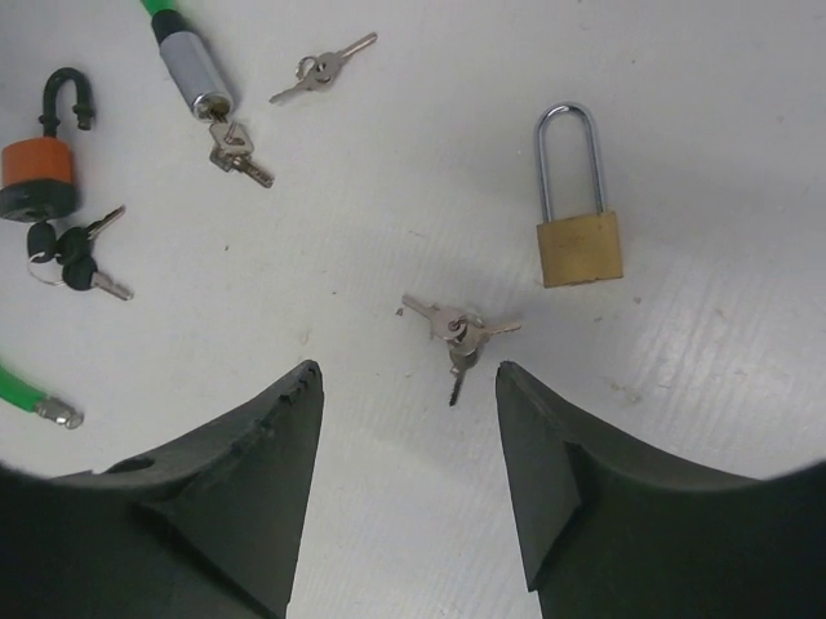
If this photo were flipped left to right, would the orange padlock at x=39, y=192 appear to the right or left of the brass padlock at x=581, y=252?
Right.

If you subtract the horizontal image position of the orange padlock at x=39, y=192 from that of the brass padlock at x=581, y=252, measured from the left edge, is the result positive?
Yes.

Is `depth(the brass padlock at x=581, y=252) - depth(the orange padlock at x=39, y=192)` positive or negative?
Negative.

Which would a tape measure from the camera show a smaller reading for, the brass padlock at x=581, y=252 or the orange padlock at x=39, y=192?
The brass padlock.

